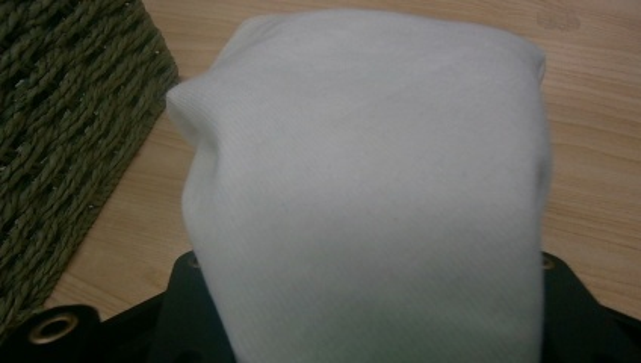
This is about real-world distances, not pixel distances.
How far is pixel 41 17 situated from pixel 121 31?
1.34 inches

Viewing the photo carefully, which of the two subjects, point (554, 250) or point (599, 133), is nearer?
point (554, 250)

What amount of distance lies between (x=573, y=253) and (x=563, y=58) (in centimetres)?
11.8

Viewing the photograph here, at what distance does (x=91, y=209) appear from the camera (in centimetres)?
14.9

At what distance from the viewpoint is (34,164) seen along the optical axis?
0.396 ft

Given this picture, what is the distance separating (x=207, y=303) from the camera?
0.07 meters

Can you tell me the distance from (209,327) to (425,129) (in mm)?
56

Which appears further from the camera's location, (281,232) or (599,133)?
(599,133)

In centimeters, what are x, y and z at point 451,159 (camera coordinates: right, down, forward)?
(2.4, -0.4, 6.1)

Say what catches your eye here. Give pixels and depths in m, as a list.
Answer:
- white cloth (363, 173): 0.062 m

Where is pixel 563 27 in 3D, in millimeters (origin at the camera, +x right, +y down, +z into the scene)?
(150, -94, 201)

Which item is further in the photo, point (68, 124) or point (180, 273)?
point (68, 124)

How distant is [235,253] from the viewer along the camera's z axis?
0.206ft

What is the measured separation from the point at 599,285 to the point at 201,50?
0.23 m

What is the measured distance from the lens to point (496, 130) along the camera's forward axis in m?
0.06

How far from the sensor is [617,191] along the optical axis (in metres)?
0.15

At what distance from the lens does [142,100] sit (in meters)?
0.16

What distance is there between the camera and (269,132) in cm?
6.8
